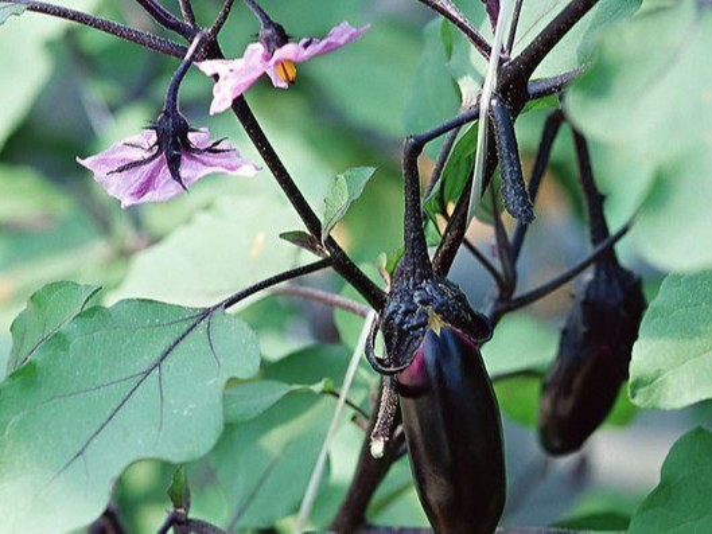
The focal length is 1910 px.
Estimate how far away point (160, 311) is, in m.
0.55
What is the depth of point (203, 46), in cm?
52.3
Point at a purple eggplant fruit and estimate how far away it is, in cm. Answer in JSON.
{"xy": [454, 417], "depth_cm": 51.1}
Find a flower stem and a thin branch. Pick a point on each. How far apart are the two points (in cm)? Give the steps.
Flower stem: at (182, 73), depth ≈ 51.4 cm
Thin branch: at (306, 207), depth ≈ 53.9 cm
Difference in the image plane ≈ 4.8 cm
Depth difference = 53.9 - 51.4 = 2.5 cm
Distance = √(difference in the image plane² + depth difference²) = √(4.8² + 2.5²) = 5.4 cm
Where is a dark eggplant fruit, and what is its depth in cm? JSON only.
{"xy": [591, 358], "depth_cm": 66.7}
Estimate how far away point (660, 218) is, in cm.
43.3
